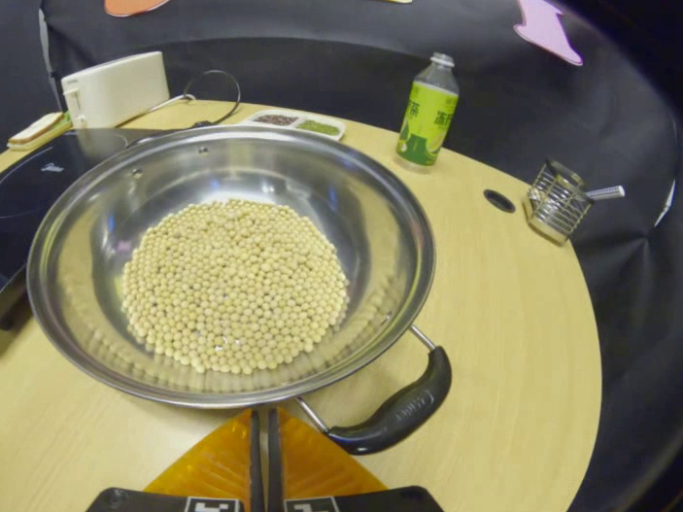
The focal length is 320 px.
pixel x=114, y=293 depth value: 0.168 metres
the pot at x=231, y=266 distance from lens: 0.212 metres
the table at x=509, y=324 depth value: 0.257 metres
